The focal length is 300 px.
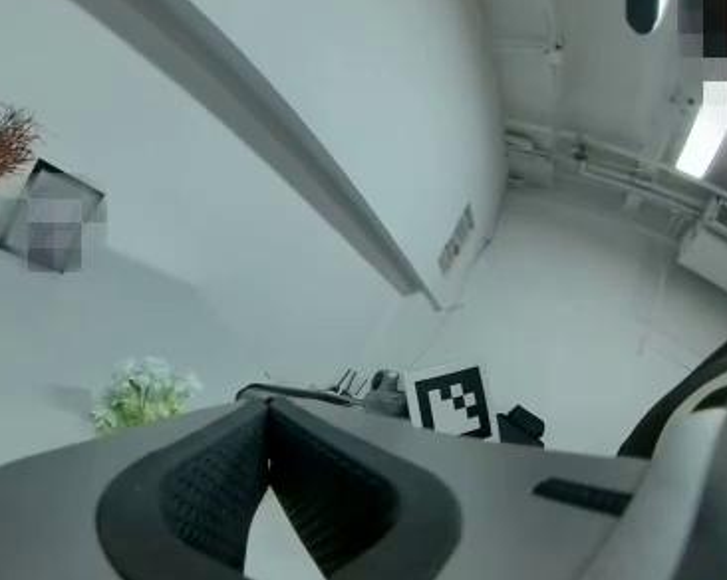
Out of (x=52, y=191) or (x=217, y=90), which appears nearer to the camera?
(x=52, y=191)

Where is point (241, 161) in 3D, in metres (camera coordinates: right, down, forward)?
(-0.414, -0.459, 0.937)

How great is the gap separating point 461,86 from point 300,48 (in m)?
1.24

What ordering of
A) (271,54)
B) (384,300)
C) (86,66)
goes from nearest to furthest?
1. (86,66)
2. (271,54)
3. (384,300)

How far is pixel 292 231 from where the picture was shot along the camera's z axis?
4.216ft

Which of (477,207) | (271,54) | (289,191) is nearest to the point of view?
(271,54)

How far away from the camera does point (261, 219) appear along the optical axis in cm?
112.2

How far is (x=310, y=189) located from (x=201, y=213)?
51.5 centimetres

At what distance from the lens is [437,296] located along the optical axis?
2.71 metres

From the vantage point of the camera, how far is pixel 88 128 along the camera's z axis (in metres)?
0.50

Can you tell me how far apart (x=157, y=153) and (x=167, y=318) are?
51.6cm

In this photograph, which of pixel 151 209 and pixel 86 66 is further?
pixel 151 209

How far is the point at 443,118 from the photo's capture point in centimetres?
158.1

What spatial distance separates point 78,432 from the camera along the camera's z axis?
21.7 cm

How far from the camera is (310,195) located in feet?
4.18

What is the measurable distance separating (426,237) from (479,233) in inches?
44.87

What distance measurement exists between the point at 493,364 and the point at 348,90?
8.206ft

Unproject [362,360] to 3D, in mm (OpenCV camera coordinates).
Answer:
(4, 583, 2521)

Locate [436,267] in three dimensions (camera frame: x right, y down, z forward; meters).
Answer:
(0.557, -0.169, 2.374)

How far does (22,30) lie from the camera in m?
0.24

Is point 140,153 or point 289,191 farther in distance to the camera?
point 289,191

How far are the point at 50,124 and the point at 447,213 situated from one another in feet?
7.21

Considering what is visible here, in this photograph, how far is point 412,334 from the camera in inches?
115.25
